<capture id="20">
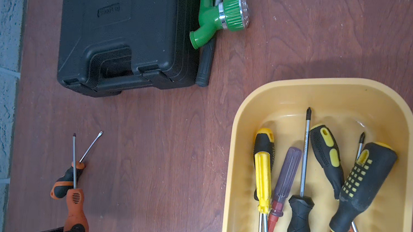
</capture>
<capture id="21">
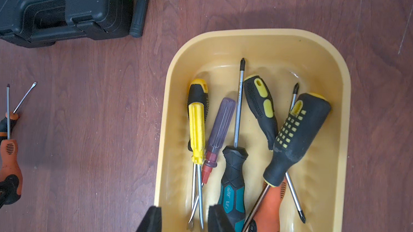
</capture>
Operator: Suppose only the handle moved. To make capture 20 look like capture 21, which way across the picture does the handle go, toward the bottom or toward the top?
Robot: Toward the top
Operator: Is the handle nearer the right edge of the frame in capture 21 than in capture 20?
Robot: No
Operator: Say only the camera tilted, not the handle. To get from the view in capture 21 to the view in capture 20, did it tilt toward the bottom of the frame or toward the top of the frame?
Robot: Toward the top of the frame
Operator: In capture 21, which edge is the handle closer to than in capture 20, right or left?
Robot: Left
